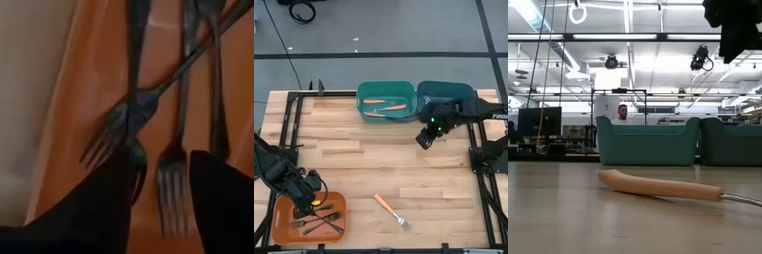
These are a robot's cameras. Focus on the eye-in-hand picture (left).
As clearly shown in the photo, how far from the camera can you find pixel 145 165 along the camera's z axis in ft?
0.90

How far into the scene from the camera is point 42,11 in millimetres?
220

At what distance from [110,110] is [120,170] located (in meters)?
0.17

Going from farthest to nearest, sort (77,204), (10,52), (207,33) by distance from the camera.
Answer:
(207,33) → (10,52) → (77,204)

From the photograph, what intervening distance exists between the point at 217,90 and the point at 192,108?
0.02 meters

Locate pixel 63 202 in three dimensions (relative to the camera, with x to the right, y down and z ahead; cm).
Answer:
(-1.3, 1.5, 7.1)

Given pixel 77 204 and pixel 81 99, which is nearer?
pixel 77 204

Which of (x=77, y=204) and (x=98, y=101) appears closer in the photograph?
(x=77, y=204)

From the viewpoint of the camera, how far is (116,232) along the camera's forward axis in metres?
0.07

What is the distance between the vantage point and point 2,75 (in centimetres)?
22.9

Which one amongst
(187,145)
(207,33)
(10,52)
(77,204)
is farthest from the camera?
(187,145)

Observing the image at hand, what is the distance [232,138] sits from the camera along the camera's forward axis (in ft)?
0.93

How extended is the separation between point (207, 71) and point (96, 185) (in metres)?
0.20

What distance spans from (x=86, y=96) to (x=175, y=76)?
0.216 ft

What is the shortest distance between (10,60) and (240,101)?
0.565 ft

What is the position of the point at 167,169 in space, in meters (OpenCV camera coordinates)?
(0.032, 0.033, 0.277)

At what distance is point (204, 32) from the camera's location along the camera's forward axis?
0.806ft

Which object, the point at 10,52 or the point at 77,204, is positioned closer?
the point at 77,204

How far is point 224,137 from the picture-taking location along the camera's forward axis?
282 mm

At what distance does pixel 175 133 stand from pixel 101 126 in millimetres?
58

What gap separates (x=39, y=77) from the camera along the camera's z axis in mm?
235

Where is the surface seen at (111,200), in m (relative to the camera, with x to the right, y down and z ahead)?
(-0.003, 0.014, 0.071)

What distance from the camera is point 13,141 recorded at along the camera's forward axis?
0.25 meters
